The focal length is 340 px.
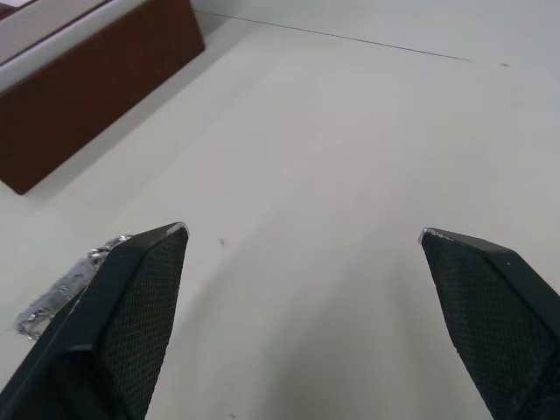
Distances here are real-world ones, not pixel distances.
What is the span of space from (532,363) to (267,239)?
4.36 inches

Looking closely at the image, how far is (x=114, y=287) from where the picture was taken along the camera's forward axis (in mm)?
63

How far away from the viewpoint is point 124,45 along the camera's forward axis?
218mm

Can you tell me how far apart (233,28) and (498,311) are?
29.1 cm

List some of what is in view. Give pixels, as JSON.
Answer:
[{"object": "chain", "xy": [62, 288]}]

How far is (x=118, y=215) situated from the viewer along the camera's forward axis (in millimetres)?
184

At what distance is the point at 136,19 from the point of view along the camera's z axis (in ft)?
0.71

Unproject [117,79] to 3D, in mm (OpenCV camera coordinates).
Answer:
(-106, -86, 223)

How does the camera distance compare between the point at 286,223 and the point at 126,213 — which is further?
the point at 126,213

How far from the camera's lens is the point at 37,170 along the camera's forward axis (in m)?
0.21

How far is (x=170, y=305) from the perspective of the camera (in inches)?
3.43

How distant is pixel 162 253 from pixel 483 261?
0.07 metres

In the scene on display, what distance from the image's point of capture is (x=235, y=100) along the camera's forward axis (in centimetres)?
22.8

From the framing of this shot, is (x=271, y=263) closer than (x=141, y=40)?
Yes

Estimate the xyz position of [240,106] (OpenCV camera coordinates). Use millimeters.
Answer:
(-25, -67, 222)

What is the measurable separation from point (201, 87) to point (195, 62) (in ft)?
0.12

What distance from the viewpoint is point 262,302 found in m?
0.14

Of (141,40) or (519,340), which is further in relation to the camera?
(141,40)
